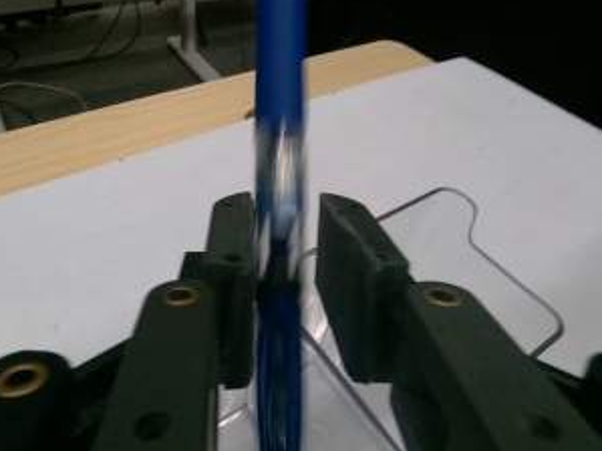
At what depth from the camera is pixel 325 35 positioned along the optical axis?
4.322ft

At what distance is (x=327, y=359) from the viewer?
0.221m

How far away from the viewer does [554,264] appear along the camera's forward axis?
0.981 feet

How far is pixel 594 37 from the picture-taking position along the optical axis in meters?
0.678

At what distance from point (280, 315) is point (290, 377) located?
15mm

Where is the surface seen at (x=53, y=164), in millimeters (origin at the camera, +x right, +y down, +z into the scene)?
(-187, -47, 310)

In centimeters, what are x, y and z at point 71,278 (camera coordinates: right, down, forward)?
(-12.6, 2.9, 22.7)

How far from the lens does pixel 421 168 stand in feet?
1.140

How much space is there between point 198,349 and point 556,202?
35.2 cm

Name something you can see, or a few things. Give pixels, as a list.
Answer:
- pen [282, 85]

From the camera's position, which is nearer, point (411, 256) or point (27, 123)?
point (411, 256)

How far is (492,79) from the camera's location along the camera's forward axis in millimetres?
474

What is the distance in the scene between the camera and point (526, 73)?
77.4cm

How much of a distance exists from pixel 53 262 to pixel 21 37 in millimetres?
1817

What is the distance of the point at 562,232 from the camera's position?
1.062ft

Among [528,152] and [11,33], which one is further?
[11,33]

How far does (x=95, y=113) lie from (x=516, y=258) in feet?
1.127

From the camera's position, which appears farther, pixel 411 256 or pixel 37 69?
pixel 37 69
